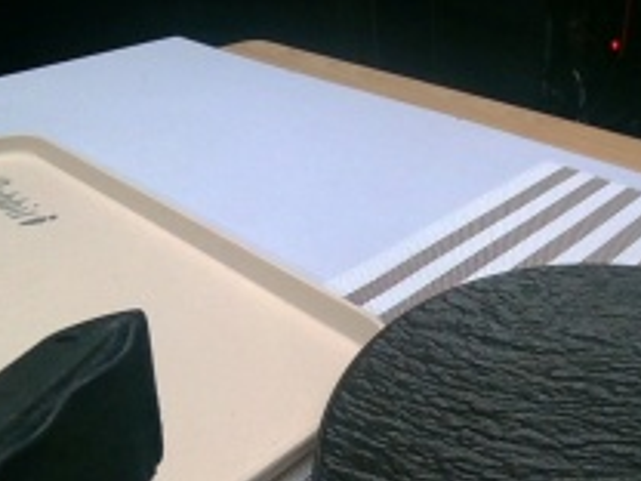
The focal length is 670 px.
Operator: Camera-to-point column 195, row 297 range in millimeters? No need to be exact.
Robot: 324 mm
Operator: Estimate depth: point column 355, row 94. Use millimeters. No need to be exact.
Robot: 577 mm
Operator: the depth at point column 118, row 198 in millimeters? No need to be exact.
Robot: 417 mm
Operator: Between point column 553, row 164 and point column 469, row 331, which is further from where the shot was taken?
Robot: point column 553, row 164
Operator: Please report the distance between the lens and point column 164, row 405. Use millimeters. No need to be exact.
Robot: 262 mm
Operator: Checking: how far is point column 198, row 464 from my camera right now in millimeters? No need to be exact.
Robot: 234 mm
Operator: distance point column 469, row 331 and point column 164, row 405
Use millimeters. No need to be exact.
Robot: 121 mm
